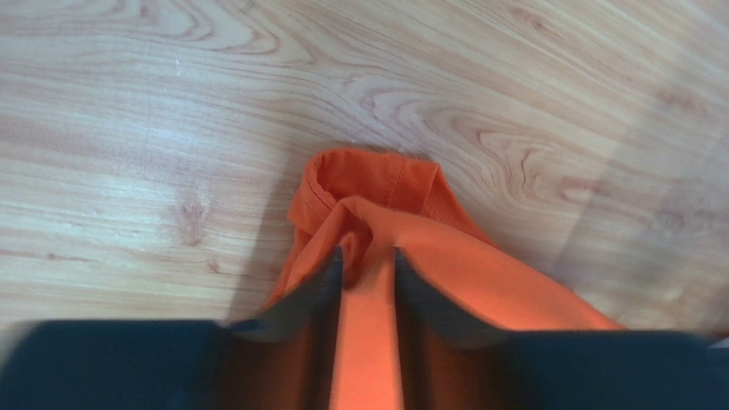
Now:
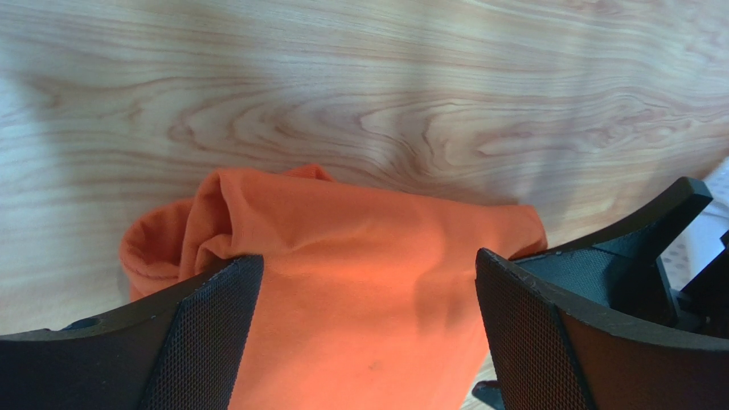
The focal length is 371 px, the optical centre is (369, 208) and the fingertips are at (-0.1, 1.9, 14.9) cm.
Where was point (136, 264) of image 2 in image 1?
[315, 185]
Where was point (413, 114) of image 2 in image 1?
[519, 144]
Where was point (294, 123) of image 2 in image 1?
[436, 121]
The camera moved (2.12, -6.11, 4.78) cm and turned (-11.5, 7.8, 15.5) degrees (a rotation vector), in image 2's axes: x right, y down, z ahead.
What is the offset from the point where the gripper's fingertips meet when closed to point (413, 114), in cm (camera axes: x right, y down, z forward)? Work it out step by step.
Same point in image 1: (519, 144)
Lens distortion: small
With the camera's turn undone = (519, 144) rotated by (11.5, -7.8, -15.5) degrees = (438, 36)
Parallax in y = 36 - 114 = -78 px
Pixels from centre = 36 - 208 = -172 px
Depth = (focal length * move down - pixels from centre * move ahead) / parallax = (371 * (-6.11) - (-172) * 4.78) / (-78) = (-2266.81 - (-822.16)) / (-78) = -1444.65 / (-78) = 18.5 cm
Right of the camera = (x - centre x) * depth / focal length = (413 - 369) * 18.5 / 371 = 2.2 cm
Down from the camera = (y - centre y) * depth / focal length = (114 - 208) * 18.5 / 371 = -4.7 cm
From the fingertips = (right, down, depth) - fingertips = (2.2, -4.7, 18.5) - (-0.1, 1.9, 14.9) = (2.3, -6.6, 3.6) cm
If I closed now, would that point be between the fingertips? no
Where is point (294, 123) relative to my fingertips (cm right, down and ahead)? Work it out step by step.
Same point in image 1: (436, 121)
Lens distortion: small
With the camera's turn undone = (436, 121) rotated by (11.5, -7.8, -15.5) degrees = (351, 30)
Parallax in y = 30 - 123 = -93 px
Pixels from centre = 30 - 208 = -178 px
Depth = (focal length * move down - pixels from centre * move ahead) / parallax = (371 * (-6.11) - (-178) * 4.78) / (-93) = (-2266.81 - (-850.84)) / (-93) = -1415.97 / (-93) = 15.2 cm
Right of the camera = (x - centre x) * depth / focal length = (294 - 369) * 15.2 / 371 = -3.1 cm
Down from the camera = (y - centre y) * depth / focal length = (123 - 208) * 15.2 / 371 = -3.5 cm
From the fingertips = (right, down, depth) - fingertips = (-3.1, -3.5, 15.2) - (-0.1, 1.9, 14.9) = (-3.0, -5.4, 0.3) cm
If I closed now, would that point be between the fingertips? no
